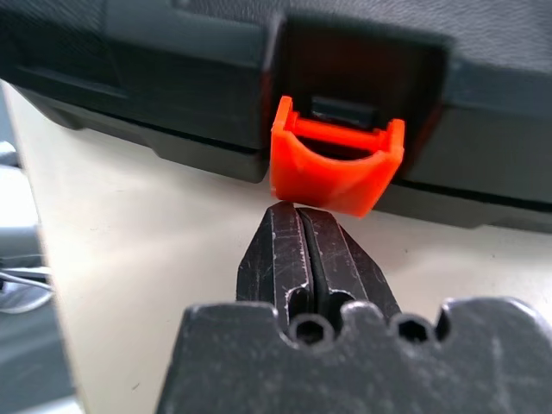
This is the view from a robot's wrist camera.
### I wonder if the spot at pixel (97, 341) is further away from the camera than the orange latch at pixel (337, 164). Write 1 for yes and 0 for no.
1

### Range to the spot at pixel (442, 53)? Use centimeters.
About 6.4cm

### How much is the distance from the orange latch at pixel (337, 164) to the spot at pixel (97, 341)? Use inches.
About 3.7in

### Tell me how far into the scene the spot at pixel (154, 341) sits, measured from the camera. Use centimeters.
About 10.7cm

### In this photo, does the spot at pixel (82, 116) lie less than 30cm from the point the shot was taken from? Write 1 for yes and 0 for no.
1

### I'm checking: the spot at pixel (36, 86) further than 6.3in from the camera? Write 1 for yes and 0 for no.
0

